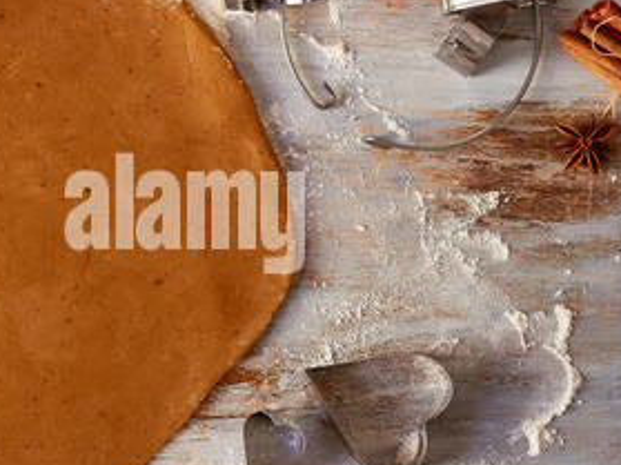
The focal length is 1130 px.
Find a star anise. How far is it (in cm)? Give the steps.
Location: (584, 143)
Endpoints: (564, 165), (610, 123)
Apparent size = √((610 − 564)² + (165 − 123)²) = 62 px
Physical size ≈ 2.9 cm
Distance from the camera = focal length × physical size ÷ apparent size = 1130 × 2.9 ÷ 62 = 52.9 cm
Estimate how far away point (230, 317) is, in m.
0.527
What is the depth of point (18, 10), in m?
0.523
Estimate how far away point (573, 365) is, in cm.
53.5
